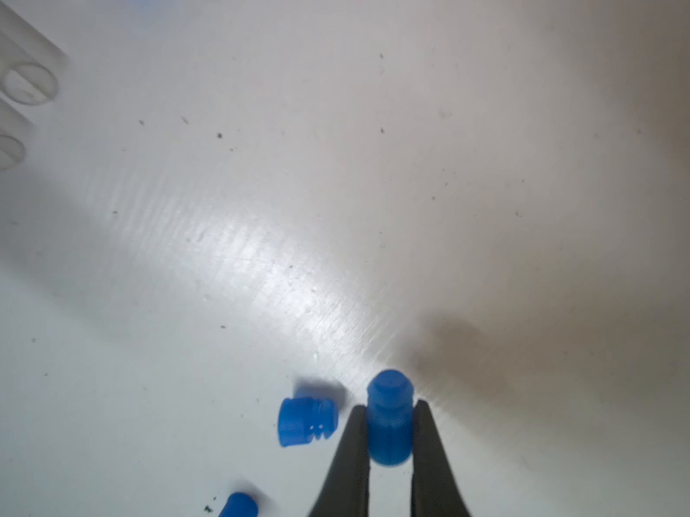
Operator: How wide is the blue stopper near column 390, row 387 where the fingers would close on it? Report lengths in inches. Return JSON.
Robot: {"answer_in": 0.5}
